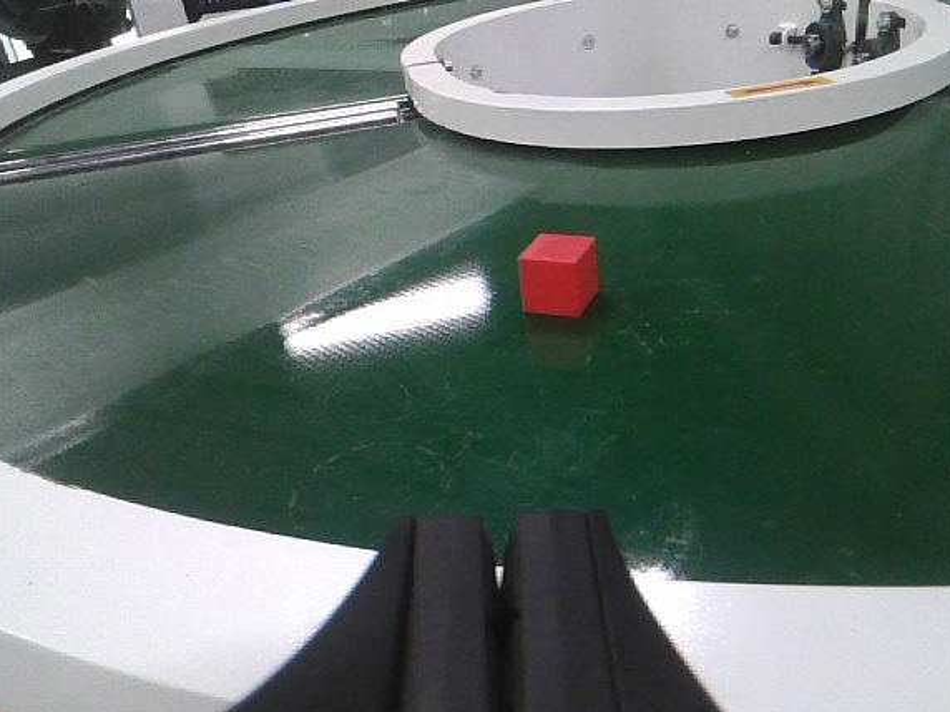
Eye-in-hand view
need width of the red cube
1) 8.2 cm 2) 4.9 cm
2)
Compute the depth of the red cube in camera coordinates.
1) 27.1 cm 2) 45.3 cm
2)
